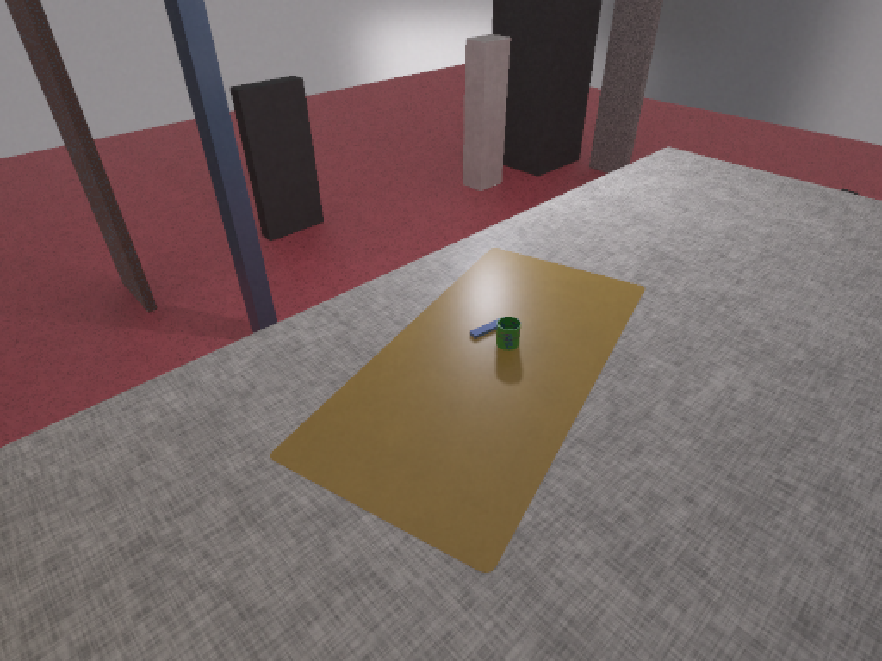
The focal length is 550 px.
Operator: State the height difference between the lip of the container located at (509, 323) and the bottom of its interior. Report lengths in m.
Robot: 0.038 m.
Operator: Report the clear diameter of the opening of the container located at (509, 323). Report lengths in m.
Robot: 0.034 m.
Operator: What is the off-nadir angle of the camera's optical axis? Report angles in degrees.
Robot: 53°.
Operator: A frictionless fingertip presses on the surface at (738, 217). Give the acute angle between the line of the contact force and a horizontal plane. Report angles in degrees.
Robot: 90°.
